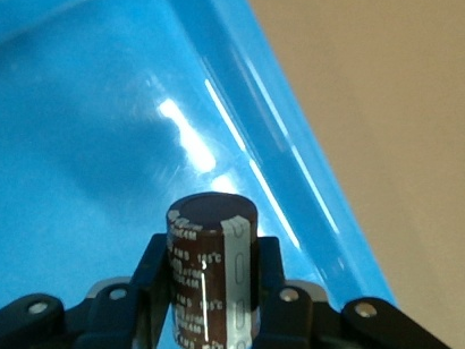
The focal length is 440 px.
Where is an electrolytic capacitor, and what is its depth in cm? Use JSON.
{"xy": [209, 273], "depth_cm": 13.0}
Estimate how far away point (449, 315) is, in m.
0.292
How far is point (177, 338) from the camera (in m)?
0.141
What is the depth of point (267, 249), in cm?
14.7
